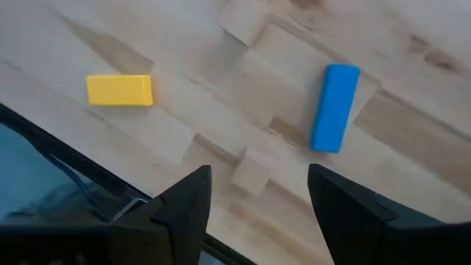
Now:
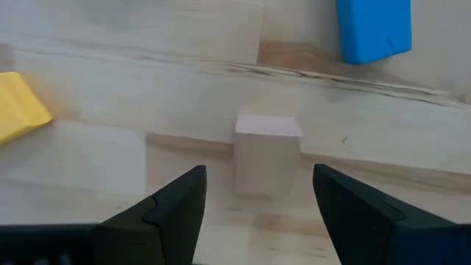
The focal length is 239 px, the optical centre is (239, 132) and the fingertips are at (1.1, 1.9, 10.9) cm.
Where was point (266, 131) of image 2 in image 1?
[257, 160]
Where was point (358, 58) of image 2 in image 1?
[314, 145]
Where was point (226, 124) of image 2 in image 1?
[239, 148]
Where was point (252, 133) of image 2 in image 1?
[250, 158]
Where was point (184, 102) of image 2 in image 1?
[224, 128]
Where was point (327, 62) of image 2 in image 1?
[301, 140]
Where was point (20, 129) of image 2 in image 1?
[136, 103]
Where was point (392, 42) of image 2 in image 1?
[331, 146]
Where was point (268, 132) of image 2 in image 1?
[258, 161]
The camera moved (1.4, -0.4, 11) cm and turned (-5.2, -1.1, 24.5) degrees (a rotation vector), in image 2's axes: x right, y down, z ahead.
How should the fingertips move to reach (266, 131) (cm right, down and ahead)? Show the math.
Match in image 1: (257, 160)
Lens distortion: small
With the camera's turn undone = (257, 160) rotated by (5.2, 1.1, -24.5) degrees = (267, 128)
Parallax in y = 128 - 131 = -3 px, too small to triangulate
Depth by eye ≈ 12.4 cm
Right of the camera = (x - centre x) × depth / focal length = (266 - 239) × 12.4 / 239 = 1.4 cm
Down from the camera = (y - centre y) × depth / focal length = (131 - 132) × 12.4 / 239 = -0.1 cm
Offset = (right, down, depth) - fingertips = (1.4, -0.1, 12.4) - (1.1, 1.9, 10.9) = (0.3, -2.0, 1.5) cm
Would closing now pinch that exact spot? no
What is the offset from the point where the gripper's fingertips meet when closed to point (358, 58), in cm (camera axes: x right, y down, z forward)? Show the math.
Match in image 1: (314, 145)
Lens distortion: small
With the camera's turn undone = (314, 145) rotated by (5.2, 1.1, -24.5) degrees = (313, 90)
Parallax in x = 313 - 358 = -45 px
Pixels from centre = 313 - 239 = 74 px
Depth = (focal length × move right - pixels from centre × move ahead) / parallax = (239 × 1.4 - 74 × 11) / (-45) = (334.6 - 814) / (-45) = -479.4 / (-45) = 10.7 cm
Right of the camera = (x - centre x) × depth / focal length = (358 - 239) × 10.7 / 239 = 5.3 cm
Down from the camera = (y - centre y) × depth / focal length = (58 - 132) × 10.7 / 239 = -3.3 cm
Offset = (right, down, depth) - fingertips = (5.3, -3.3, 10.7) - (1.1, 1.9, 10.9) = (4.2, -5.2, -0.2) cm
Would closing now pinch that exact spot? no
